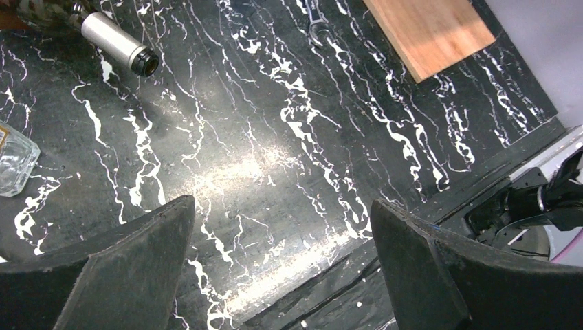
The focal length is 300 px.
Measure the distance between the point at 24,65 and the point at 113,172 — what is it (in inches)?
6.37

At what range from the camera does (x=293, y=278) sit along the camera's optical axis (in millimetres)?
365

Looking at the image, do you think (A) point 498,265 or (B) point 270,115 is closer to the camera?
(A) point 498,265

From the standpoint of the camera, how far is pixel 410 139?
0.47 m

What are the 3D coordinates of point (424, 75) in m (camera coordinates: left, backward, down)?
(-0.232, -0.494, -0.155)

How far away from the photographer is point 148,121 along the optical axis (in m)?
0.36

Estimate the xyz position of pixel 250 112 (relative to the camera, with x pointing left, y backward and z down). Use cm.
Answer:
(4.8, -40.3, -7.5)

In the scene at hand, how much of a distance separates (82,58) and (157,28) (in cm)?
9.9

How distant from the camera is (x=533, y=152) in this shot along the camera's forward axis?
0.54 meters

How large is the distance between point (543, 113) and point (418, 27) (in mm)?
312

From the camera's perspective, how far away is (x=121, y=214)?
32.9 centimetres

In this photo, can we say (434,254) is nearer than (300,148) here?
Yes

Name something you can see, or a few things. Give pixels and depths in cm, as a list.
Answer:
- bare marbled table (241, 137): 39.0 cm

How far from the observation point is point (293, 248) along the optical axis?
37.4cm

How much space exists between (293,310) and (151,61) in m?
0.32

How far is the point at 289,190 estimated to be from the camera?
15.41 inches

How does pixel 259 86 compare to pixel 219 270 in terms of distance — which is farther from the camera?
pixel 259 86

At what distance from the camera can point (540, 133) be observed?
22.11 inches
